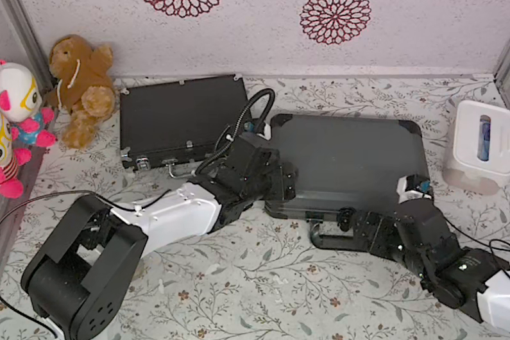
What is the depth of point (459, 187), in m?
1.010
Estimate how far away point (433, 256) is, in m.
0.649
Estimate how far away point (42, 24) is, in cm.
115.2
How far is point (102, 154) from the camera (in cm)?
109.5
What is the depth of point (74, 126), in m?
1.054
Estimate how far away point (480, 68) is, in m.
1.264
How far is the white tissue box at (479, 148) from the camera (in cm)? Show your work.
Actual span ~ 21.2 cm
Edge pixels: (479, 101), (479, 194)
Apparent span = 194 - 101 = 93 px
Focal length ~ 480 px
Depth = focal length * actual span / apparent span = 480 * 21.2 / 93 = 109.4 cm
